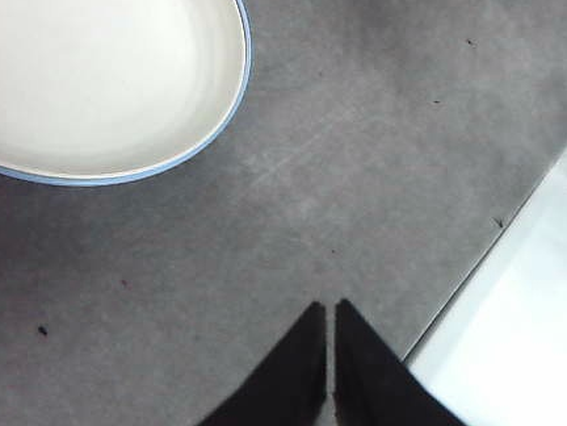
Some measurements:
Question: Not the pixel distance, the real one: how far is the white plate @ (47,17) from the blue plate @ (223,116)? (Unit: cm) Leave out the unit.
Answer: 11.1

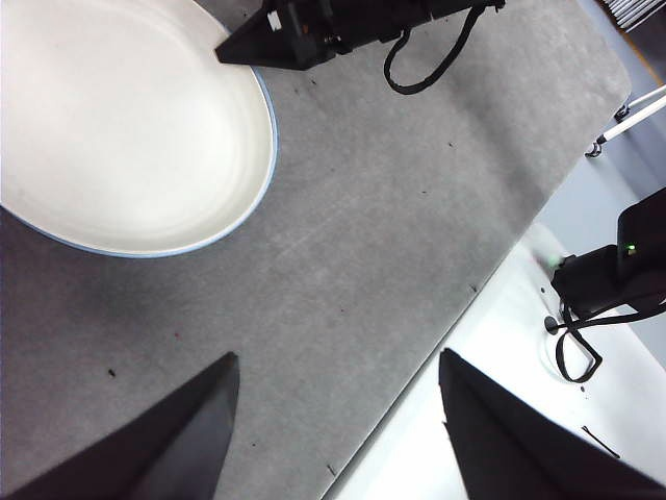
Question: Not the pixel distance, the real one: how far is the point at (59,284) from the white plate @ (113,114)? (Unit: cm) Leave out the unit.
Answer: 11.3

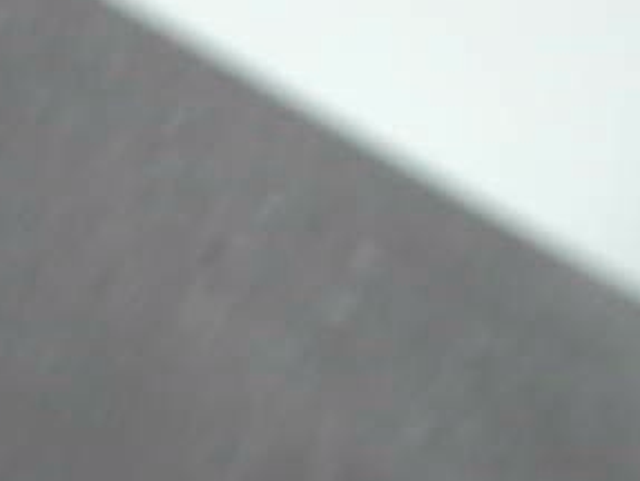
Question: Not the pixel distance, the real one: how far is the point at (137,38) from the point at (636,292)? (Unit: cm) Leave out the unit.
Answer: 41.8

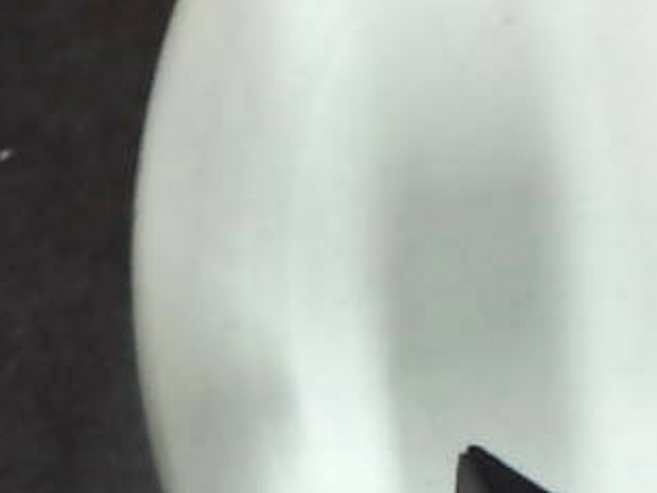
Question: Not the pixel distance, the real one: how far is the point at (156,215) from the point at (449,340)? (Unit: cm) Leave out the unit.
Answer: 5.3

